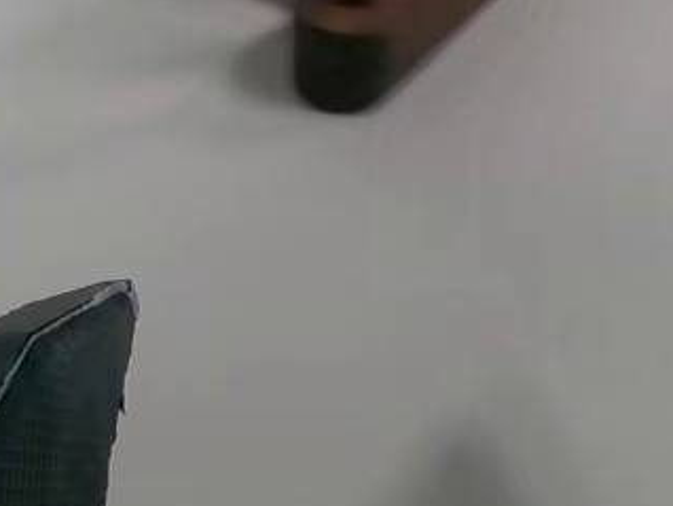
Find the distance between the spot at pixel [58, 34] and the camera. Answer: 19.0 cm
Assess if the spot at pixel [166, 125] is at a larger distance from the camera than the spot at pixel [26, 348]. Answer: Yes
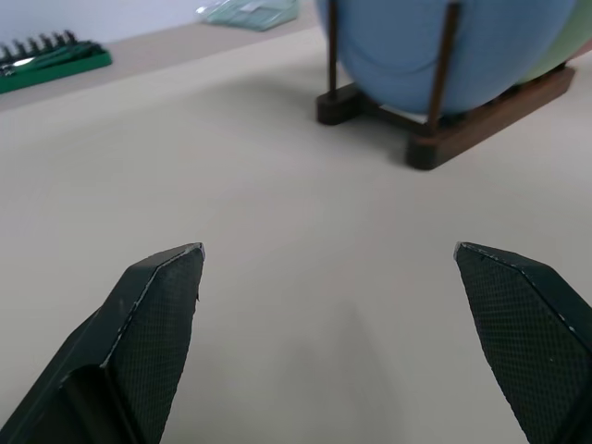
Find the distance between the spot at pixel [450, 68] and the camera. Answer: 21.8 cm
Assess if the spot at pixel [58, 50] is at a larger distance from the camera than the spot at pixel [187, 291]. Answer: Yes
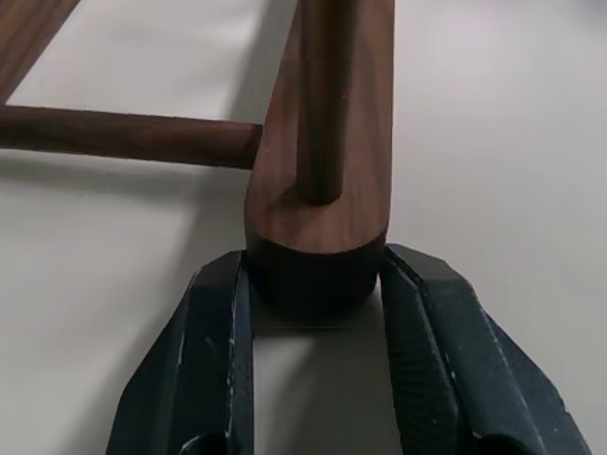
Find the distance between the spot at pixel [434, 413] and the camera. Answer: 6.9 cm
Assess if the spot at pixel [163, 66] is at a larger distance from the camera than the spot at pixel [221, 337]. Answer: Yes
